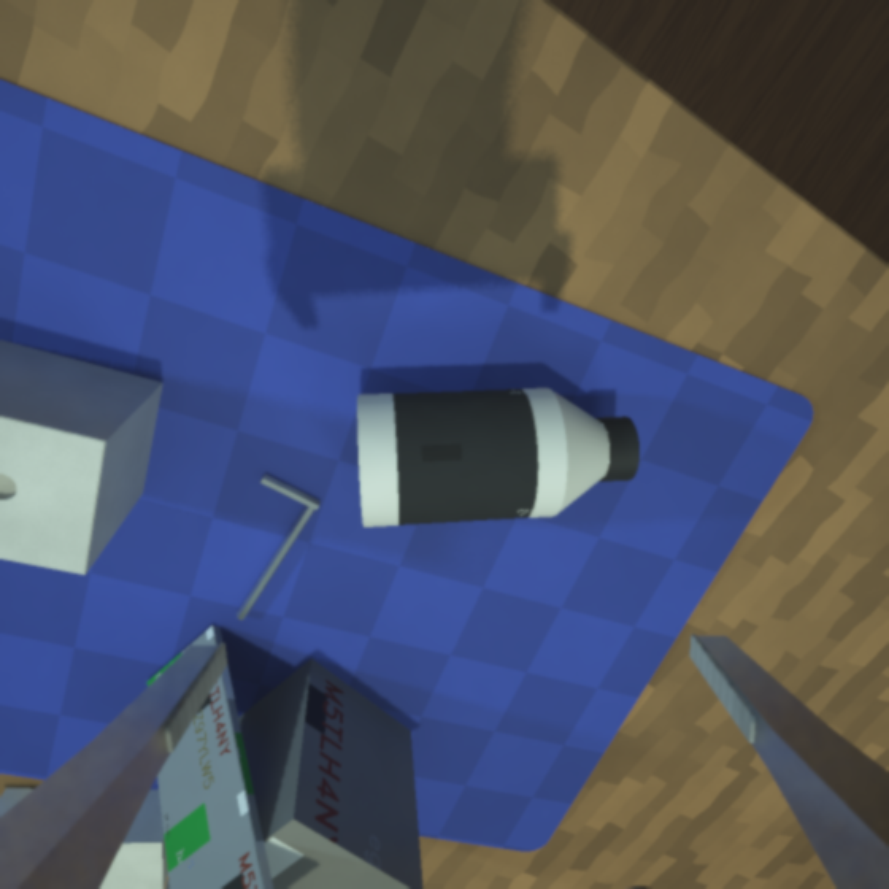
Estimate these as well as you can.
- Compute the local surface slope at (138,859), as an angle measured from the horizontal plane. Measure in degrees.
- 0 deg.
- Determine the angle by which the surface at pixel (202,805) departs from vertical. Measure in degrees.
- 28 deg.
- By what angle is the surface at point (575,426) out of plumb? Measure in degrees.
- 32 deg.
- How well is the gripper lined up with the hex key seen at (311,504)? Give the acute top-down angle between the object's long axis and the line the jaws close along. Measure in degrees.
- 55 deg.
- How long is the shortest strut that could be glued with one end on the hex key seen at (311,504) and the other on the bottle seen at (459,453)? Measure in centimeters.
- 2.6 cm.
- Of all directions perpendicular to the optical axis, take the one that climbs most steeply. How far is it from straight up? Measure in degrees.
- 66 deg.
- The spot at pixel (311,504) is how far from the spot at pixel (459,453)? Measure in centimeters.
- 9.6 cm.
